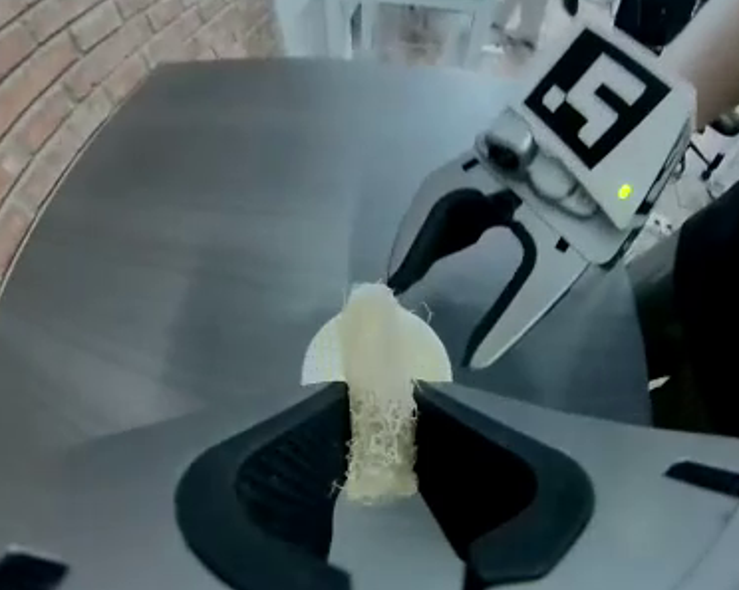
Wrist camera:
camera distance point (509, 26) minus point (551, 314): 157cm
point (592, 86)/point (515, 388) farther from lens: Point (515, 388)
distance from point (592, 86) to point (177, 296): 37cm
